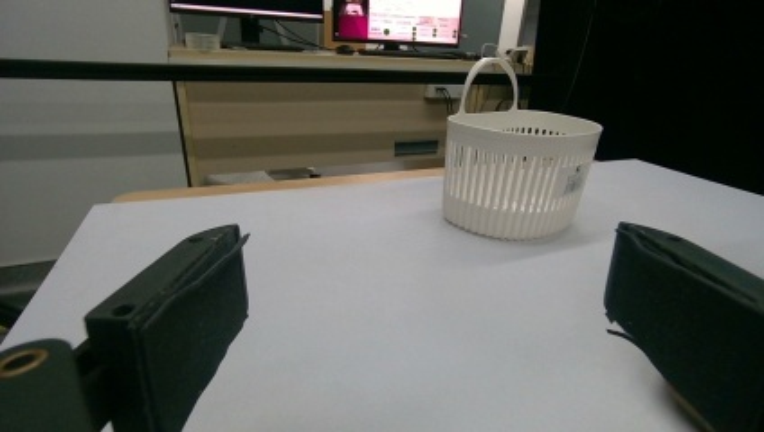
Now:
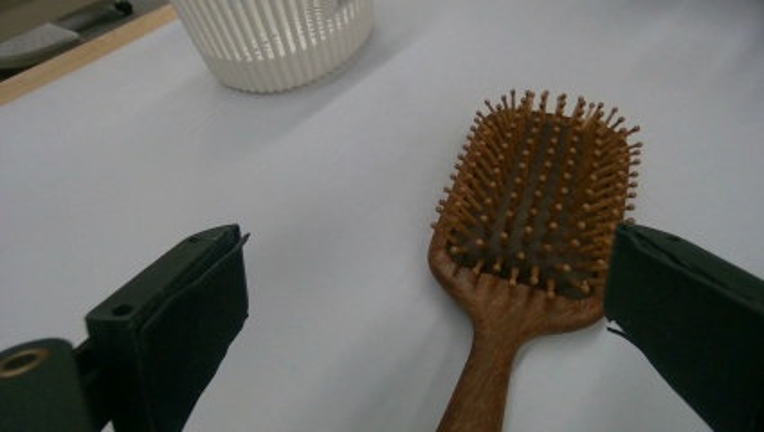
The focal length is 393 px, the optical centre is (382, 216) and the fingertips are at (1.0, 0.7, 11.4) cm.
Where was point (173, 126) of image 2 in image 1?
[406, 233]
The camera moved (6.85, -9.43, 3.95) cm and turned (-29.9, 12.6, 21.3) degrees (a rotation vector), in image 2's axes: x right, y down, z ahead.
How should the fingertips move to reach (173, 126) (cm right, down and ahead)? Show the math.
Match in image 1: (406, 233)
Lens distortion: small
Without the rotation = (406, 233) rotated by (29.9, -12.6, -21.3) degrees = (279, 21)
Shift in x = 279 - 173 = 106 px
Pixels from centre = 279 - 382 = -103 px
Depth = (focal length * move right - pixels from centre * move ahead) / shift = (393 * 6.85 - (-103) * 3.95) / 106 = (2692.05 - (-406.85)) / 106 = 3098.9 / 106 = 29.2 cm
Right of the camera ~ -15.7 cm
Down from the camera ~ -6.7 cm
Offset = (right, down, depth) - fingertips = (-15.7, -6.7, 29.2) - (1.0, 0.7, 11.4) = (-16.7, -7.4, 17.8) cm
Between the fingers? no
